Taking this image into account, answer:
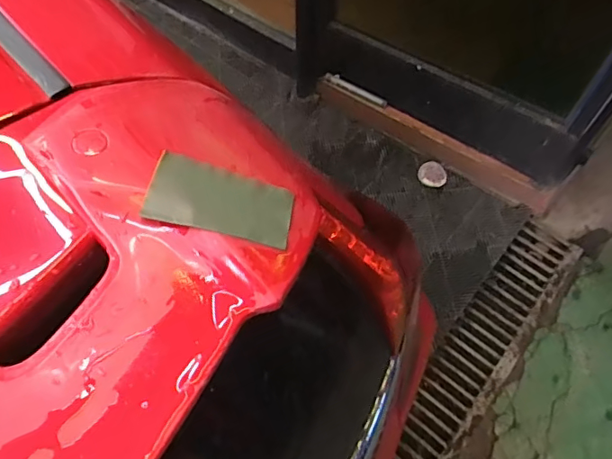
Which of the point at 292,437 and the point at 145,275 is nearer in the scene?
the point at 145,275

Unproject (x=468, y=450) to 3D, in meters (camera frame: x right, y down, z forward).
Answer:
(0.541, 0.736, 1.707)

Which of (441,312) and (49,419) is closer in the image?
(49,419)

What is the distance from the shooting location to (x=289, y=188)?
0.466 metres

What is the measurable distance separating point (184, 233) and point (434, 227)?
6.085 feet

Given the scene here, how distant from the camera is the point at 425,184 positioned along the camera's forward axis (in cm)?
229.1

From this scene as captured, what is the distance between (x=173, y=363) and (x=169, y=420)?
1.52 inches

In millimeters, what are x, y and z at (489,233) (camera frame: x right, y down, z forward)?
(767, 17, 2145)

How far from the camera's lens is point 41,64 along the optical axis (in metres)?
0.489

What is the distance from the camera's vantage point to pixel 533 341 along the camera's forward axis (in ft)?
6.245

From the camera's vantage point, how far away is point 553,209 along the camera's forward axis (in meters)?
2.256

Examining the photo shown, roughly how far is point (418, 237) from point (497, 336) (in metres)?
0.510

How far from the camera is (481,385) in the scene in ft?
5.977

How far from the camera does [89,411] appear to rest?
335 millimetres

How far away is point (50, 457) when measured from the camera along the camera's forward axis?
0.324m

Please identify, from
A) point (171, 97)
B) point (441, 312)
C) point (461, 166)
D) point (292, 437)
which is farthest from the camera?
point (461, 166)

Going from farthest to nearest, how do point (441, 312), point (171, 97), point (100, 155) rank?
point (441, 312), point (171, 97), point (100, 155)

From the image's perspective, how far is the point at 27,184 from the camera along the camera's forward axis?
0.419m

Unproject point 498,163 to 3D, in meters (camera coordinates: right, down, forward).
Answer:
(0.824, -0.284, 2.198)

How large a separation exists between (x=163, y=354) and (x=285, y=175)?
0.652 ft

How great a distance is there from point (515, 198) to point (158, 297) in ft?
6.926

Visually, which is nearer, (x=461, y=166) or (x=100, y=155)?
(x=100, y=155)
